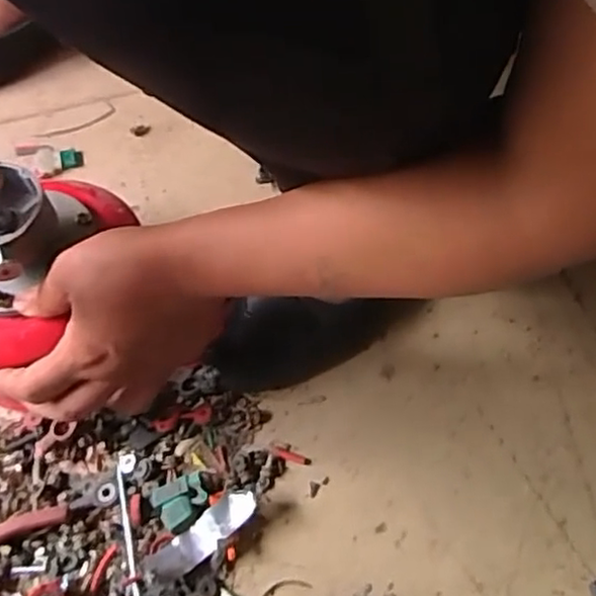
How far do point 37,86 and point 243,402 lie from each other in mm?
359

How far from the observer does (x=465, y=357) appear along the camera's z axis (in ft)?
1.500

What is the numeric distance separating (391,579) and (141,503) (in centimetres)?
15.7

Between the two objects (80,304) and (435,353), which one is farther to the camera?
(435,353)

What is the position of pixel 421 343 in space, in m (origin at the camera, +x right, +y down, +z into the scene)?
(0.092, 0.033, 0.467)

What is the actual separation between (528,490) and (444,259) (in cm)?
24.3

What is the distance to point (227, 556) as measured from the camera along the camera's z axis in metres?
0.402

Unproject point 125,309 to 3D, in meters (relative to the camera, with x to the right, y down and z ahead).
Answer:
(-0.087, 0.004, 0.351)

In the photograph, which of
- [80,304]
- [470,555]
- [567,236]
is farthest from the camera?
[470,555]

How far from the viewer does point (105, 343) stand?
1.187ft

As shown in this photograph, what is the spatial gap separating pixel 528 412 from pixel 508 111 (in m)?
0.295

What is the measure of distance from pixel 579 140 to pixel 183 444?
0.337 meters

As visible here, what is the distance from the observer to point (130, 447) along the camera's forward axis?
0.443 meters

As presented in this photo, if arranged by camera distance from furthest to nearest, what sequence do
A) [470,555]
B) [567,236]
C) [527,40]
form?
[470,555]
[567,236]
[527,40]

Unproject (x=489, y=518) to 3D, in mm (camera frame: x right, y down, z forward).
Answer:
(123, 138, 408)

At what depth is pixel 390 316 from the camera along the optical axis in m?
0.479

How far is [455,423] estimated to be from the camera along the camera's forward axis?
1.429 ft

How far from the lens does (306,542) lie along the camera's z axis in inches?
16.30

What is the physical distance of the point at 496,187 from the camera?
212 mm

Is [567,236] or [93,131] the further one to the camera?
[93,131]

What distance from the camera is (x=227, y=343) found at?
0.460 m

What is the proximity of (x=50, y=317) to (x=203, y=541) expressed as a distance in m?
0.160

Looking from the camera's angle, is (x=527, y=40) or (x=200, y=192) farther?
(x=200, y=192)
